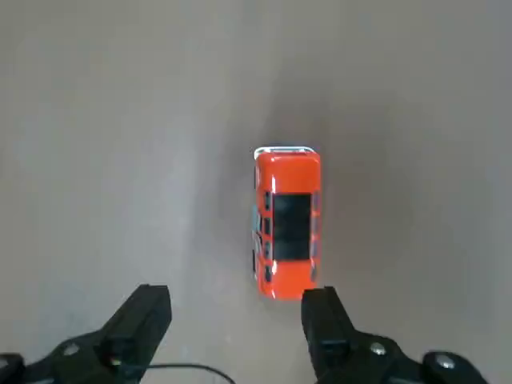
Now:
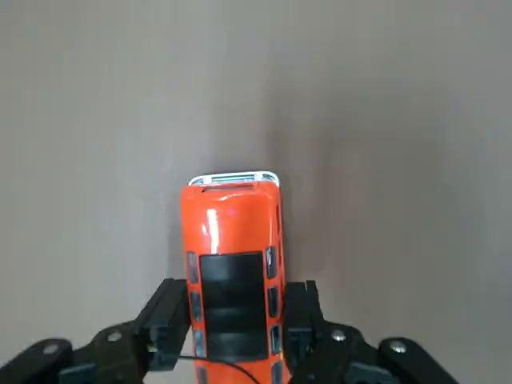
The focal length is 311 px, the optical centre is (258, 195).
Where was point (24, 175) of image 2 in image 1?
[139, 134]
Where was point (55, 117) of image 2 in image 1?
[166, 96]
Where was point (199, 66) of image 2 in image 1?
[269, 70]
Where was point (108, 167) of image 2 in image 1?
[199, 134]
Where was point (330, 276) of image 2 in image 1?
[341, 219]
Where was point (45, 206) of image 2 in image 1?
[152, 157]
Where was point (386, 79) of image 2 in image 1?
[389, 92]
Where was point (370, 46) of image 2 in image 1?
[381, 69]
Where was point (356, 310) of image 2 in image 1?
[356, 243]
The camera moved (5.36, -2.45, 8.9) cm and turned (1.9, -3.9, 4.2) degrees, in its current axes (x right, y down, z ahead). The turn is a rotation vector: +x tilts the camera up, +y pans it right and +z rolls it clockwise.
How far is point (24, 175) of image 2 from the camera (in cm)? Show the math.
Same point in image 1: (139, 134)
Lens distortion: small
Corrected for the turn = (139, 134) rotated by (-1.9, 3.9, -4.2) degrees = (160, 154)
Disparity in x = 160 - 24 = 136 px
Pixels from centre = 160 - 258 = -98 px
Depth = (focal length * move right - pixels from centre * move ahead) / disparity = (311 * 5.36 - (-98) * 8.9) / 136 = (1666.96 - (-872.2)) / 136 = 2539.16 / 136 = 18.7 cm
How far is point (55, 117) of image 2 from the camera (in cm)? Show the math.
Same point in image 1: (166, 96)
Lens distortion: small
Corrected for the turn = (166, 96) rotated by (-1.9, 3.9, -4.2) degrees = (183, 115)
Disparity in x = 183 - 55 = 128 px
Pixels from centre = 183 - 258 = -75 px
Depth = (focal length * move right - pixels from centre * move ahead) / disparity = (311 * 5.36 - (-75) * 8.9) / 128 = (1666.96 - (-667.5)) / 128 = 2334.46 / 128 = 18.2 cm
